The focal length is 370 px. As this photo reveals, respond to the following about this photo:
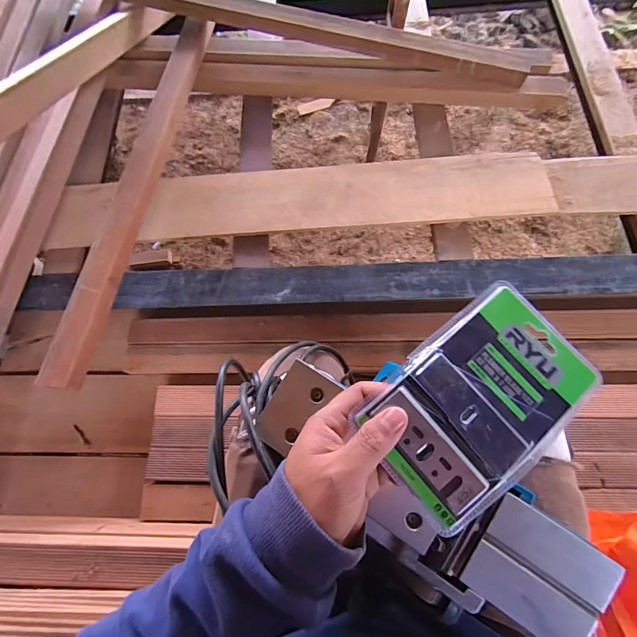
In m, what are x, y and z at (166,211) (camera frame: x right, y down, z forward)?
(-0.392, -0.275, 0.946)

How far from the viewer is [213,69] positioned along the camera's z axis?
1.158 metres

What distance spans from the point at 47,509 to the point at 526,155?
1.458 m

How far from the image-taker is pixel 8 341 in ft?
3.267

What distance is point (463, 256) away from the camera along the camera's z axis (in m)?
0.913

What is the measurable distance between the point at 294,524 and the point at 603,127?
4.313 ft

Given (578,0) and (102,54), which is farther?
(578,0)

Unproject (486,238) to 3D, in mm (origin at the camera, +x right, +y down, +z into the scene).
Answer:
(899, -427, 1960)

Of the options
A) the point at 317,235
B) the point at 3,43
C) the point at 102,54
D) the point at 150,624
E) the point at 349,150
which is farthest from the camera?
the point at 349,150

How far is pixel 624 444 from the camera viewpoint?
78.8 cm

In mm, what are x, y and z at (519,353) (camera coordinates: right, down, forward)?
(143, 25, 260)

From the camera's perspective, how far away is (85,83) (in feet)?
3.369

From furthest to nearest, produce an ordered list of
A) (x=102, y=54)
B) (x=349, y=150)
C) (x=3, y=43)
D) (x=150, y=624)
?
(x=349, y=150)
(x=3, y=43)
(x=102, y=54)
(x=150, y=624)

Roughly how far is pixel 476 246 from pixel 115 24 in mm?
1720

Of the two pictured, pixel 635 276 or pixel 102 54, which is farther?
pixel 102 54

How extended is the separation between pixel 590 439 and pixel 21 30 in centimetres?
198.8

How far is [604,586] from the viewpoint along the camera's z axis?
0.260 meters

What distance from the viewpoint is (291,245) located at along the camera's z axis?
6.443 feet

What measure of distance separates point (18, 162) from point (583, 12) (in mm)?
1754

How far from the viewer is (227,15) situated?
1.176 meters

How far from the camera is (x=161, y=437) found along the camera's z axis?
85.8cm

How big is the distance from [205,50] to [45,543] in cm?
134.8
